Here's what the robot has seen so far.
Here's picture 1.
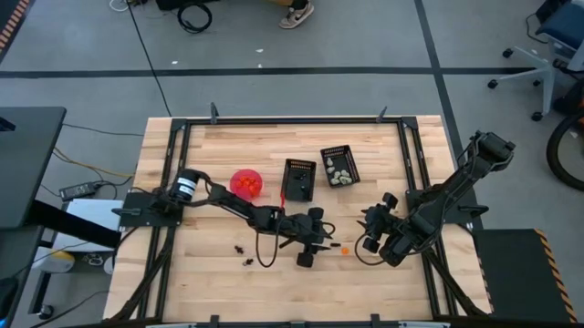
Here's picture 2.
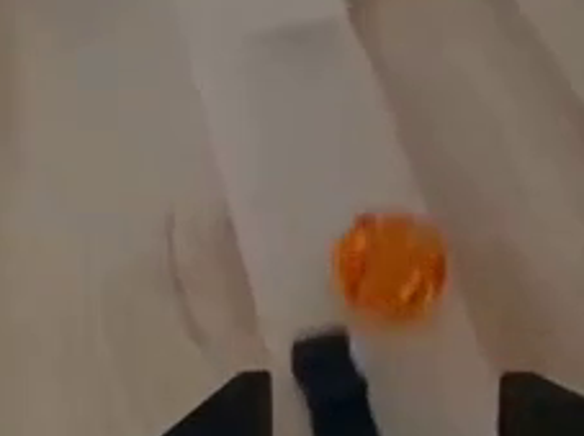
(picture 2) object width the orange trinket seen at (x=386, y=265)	2.4cm
